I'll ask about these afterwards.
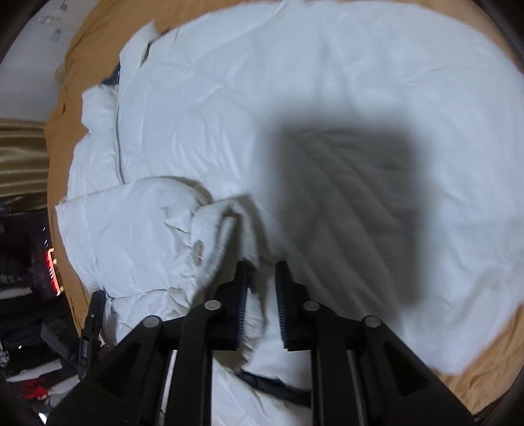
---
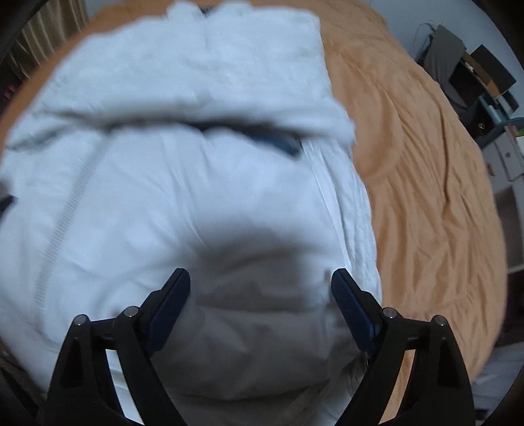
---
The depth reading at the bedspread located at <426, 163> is 25.2 cm.
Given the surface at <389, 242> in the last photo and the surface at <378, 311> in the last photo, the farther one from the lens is the surface at <389, 242> in the last photo.
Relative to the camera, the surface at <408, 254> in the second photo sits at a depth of 20.0 cm.
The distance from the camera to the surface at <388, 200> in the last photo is 21.6 cm.
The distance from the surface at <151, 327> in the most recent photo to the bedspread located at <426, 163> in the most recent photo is 40.3 cm.
